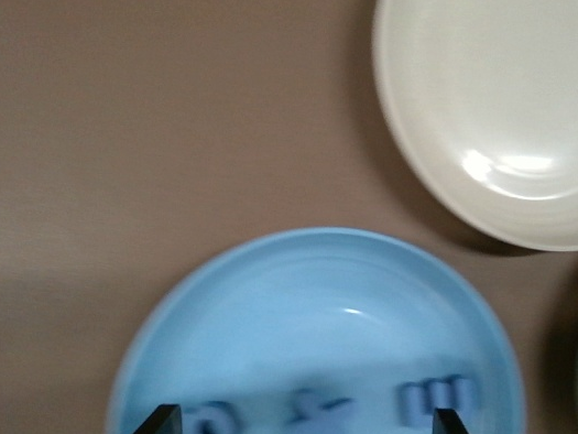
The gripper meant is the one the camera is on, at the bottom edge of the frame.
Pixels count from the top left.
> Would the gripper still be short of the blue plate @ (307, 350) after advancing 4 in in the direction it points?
Nope.
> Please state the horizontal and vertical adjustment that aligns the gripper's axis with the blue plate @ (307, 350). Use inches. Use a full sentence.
For a straight-on approach to the blue plate @ (307, 350), shift the end effector 0.2 in to the left and 0.5 in up.
